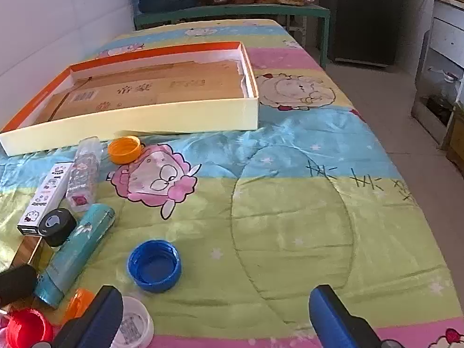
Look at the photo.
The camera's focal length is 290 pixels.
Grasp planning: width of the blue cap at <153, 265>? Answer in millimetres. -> roughly 31 mm
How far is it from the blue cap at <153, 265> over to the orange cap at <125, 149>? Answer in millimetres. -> 131 mm
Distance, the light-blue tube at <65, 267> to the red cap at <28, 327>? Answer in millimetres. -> Straight line: 46 mm.
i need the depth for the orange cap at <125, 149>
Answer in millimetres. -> Estimated at 252 mm.
